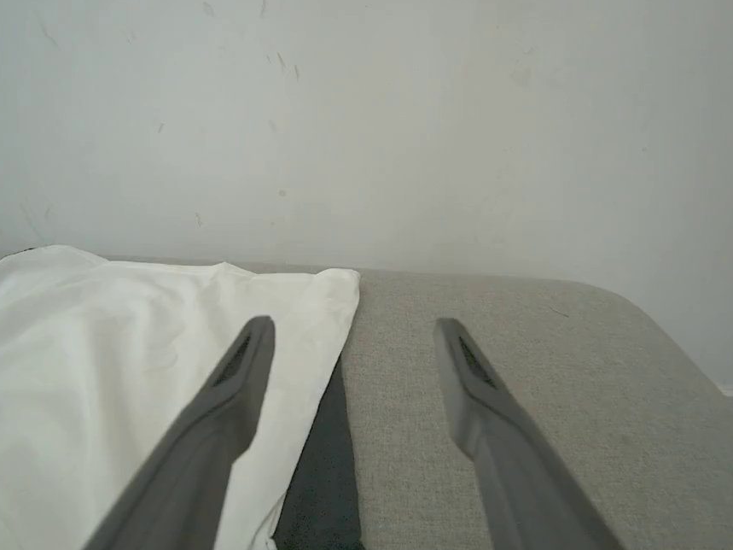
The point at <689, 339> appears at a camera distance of 69.3 cm.
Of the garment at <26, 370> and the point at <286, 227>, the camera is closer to the garment at <26, 370>.
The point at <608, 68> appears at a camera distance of 48.7 cm.
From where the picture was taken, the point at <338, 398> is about 29.7 cm away.
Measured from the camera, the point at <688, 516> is 25.4 cm away.
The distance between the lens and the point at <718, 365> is 72.1 cm.
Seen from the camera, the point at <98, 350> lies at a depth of 31.8 cm.
